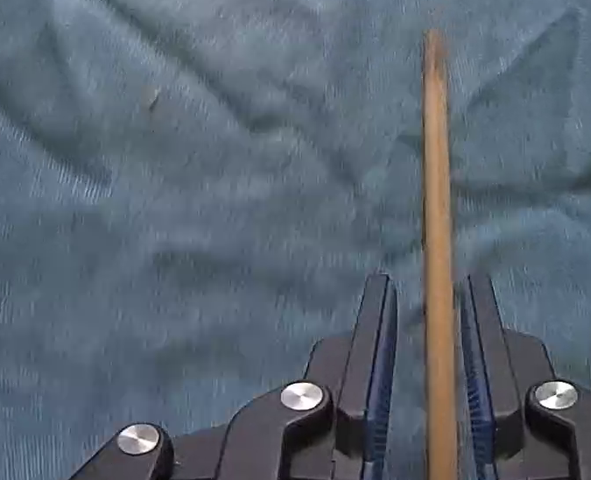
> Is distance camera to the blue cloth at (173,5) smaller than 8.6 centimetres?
No
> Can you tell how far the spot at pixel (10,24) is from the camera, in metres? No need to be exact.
0.16 metres
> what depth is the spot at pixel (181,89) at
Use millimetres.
158 millimetres
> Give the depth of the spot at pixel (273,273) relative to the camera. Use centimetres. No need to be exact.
15 centimetres
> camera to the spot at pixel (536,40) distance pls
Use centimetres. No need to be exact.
18 centimetres
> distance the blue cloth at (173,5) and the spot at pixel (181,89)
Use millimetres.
33 millimetres
